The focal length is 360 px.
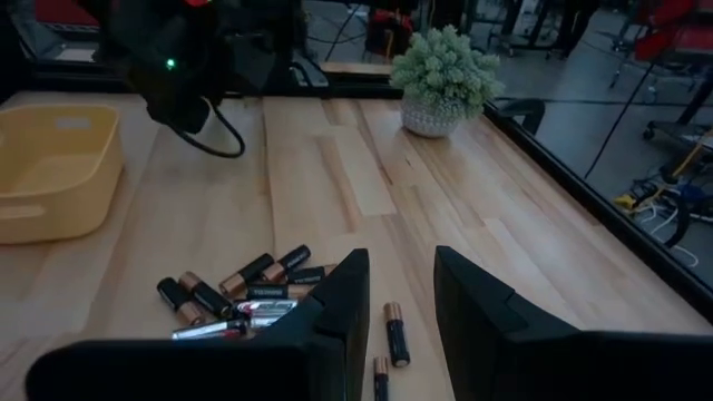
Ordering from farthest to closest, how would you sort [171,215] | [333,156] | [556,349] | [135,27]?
1. [333,156]
2. [171,215]
3. [135,27]
4. [556,349]

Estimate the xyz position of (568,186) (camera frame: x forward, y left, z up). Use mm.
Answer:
(485, -280, 21)

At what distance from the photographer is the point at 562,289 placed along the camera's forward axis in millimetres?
345

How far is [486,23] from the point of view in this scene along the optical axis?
4188 mm

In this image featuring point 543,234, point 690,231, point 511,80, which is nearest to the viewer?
point 543,234

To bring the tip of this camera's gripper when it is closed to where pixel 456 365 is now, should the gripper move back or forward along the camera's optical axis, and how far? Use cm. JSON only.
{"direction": "back", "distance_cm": 2.6}

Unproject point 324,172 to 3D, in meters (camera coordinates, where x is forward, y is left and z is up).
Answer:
(0.446, 0.043, 0.037)

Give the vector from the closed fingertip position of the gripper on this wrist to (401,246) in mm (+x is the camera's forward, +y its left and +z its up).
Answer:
(253, -31, -25)

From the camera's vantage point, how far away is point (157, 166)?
1.346 ft

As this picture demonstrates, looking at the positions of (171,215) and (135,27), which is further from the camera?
(171,215)

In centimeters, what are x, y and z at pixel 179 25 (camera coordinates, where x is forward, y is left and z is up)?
(32.8, 16.4, 16.2)

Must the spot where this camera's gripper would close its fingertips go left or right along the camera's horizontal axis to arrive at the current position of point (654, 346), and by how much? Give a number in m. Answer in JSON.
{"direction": "right", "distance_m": 0.018}

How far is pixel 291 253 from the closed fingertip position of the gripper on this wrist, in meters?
0.227

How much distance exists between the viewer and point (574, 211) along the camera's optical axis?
0.453 metres

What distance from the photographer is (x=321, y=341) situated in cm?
5.7

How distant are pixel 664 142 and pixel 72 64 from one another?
11.792 ft

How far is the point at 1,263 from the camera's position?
0.287 meters

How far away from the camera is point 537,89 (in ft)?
11.059

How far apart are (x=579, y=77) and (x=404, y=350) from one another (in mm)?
4531

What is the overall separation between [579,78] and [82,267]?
458.1 centimetres

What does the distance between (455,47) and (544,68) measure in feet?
13.660

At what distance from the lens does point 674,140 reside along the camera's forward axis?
267.2cm

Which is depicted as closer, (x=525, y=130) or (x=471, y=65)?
(x=471, y=65)

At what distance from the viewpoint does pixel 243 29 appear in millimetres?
394

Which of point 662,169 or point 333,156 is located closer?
point 333,156

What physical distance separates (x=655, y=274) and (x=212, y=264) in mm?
444

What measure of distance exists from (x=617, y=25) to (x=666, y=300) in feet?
18.027
